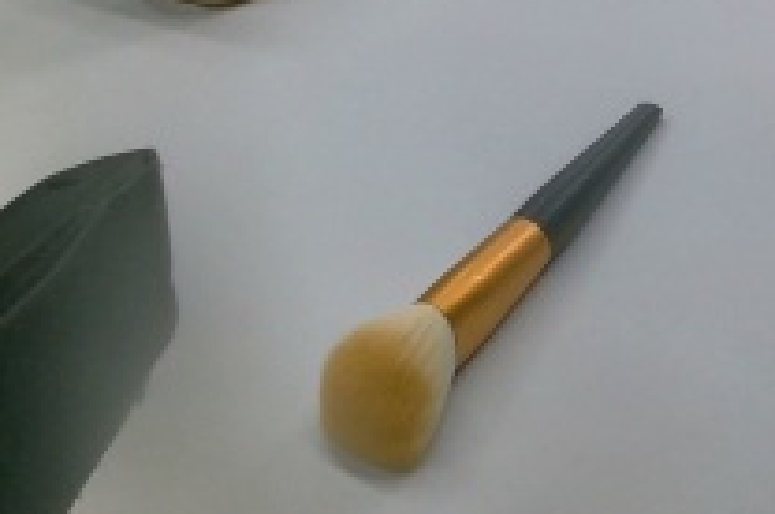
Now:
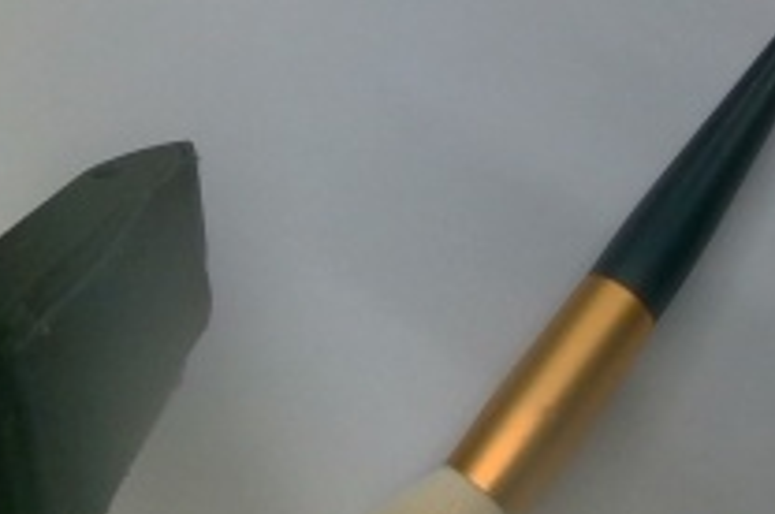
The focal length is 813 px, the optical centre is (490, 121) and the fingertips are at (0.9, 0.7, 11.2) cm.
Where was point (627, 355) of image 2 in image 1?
[539, 265]
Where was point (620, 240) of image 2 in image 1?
[530, 202]
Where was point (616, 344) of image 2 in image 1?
[529, 254]
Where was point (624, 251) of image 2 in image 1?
[532, 207]
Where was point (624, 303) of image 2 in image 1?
[534, 232]
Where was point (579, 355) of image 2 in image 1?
[505, 254]
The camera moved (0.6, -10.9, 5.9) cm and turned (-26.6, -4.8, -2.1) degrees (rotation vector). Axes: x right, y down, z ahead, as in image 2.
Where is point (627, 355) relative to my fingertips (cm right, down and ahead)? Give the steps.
Match in image 1: (539, 265)
Lens distortion: small
With the camera's turn undone = (539, 265) rotated by (26.6, 4.8, 2.1) degrees = (613, -118)
Shift in y = -118 - 355 = -473 px
Pixels from centre = -118 - 121 = -239 px
Depth = (focal length · move down - pixels from centre · move ahead) / shift = (813 · (-10.9) - (-239) · 5.9) / (-473) = (-8861.7 - (-1410.1)) / (-473) = -7451.6 / (-473) = 15.8 cm
Right of the camera = (x - centre x) · depth / focal length = (627 - 490) · 15.8 / 813 = 2.7 cm
Down from the camera = (y - centre y) · depth / focal length = (355 - 121) · 15.8 / 813 = 4.5 cm
Offset = (right, down, depth) - fingertips = (2.7, 4.5, 15.8) - (0.9, 0.7, 11.2) = (1.8, 3.8, 4.6) cm
Would closing now pinch that exact spot? no
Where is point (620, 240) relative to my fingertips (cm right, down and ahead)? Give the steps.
Match in image 1: (530, 202)
Lens distortion: small
With the camera's turn undone = (530, 202) rotated by (26.6, 4.8, 2.1) degrees = (609, -188)
Shift in y = -188 - 240 = -428 px
Pixels from centre = -188 - 121 = -309 px
Depth = (focal length · move down - pixels from centre · move ahead) / shift = (813 · (-10.9) - (-309) · 5.9) / (-428) = (-8861.7 - (-1823.1)) / (-428) = -7038.6 / (-428) = 16.4 cm
Right of the camera = (x - centre x) · depth / focal length = (620 - 490) · 16.4 / 813 = 2.6 cm
Down from the camera = (y - centre y) · depth / focal length = (240 - 121) · 16.4 / 813 = 2.4 cm
Offset = (right, down, depth) - fingertips = (2.6, 2.4, 16.4) - (0.9, 0.7, 11.2) = (1.7, 1.7, 5.2) cm
Would closing now pinch that exact spot? no
